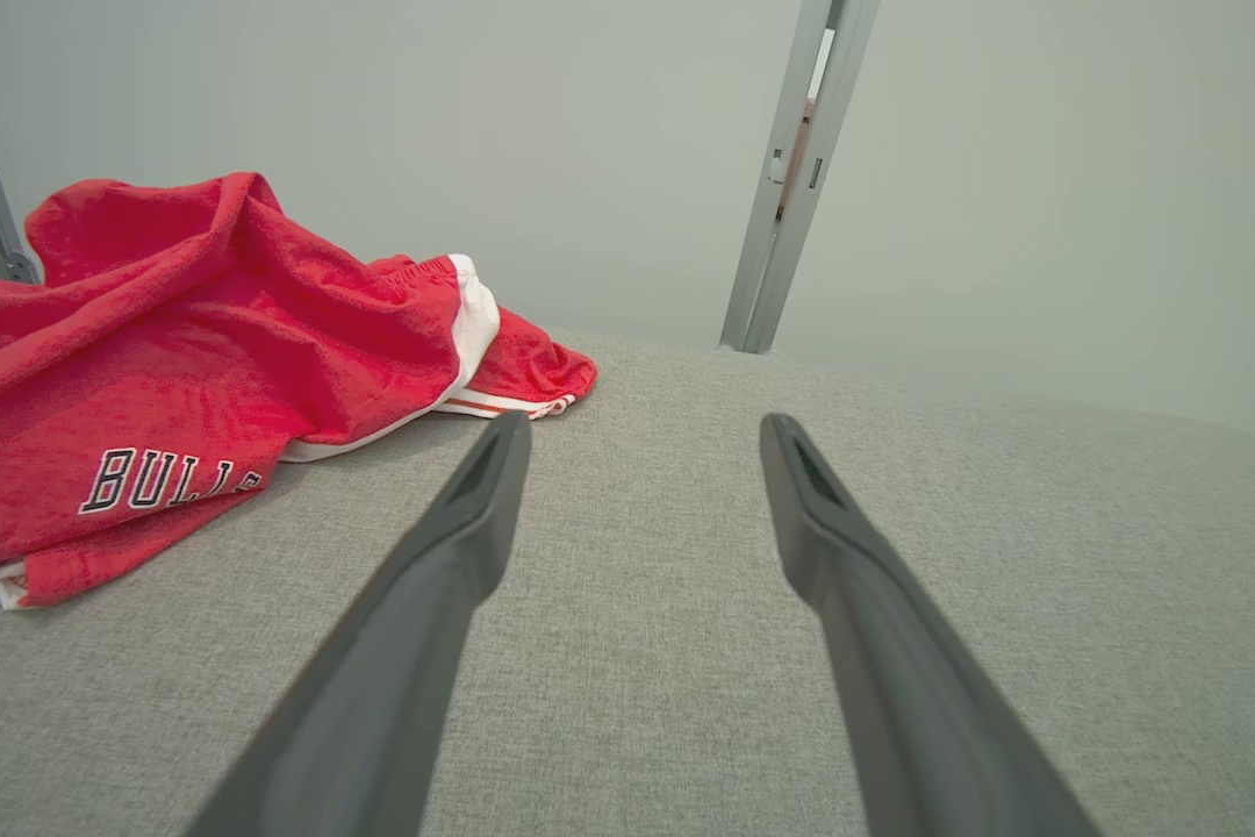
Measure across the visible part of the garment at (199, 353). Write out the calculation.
Actual size ≈ 15.1 cm
Endpoints: (137, 188), (252, 494)
Size in pixels = sqrt((252 - 137)^2 + (494 - 188)^2) = 327 px
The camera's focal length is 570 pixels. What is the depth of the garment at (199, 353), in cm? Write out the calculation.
Distance = focal length * actual size / size in pixels = 570 * 15.1 / 327 = 26.3 cm
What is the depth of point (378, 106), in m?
0.66
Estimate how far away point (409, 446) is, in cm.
30.0
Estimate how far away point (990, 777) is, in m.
0.05
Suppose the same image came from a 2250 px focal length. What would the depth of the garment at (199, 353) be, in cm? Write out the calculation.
Distance = focal length * actual size / size in pixels = 2250 * 15.1 / 327 = 103.9 cm
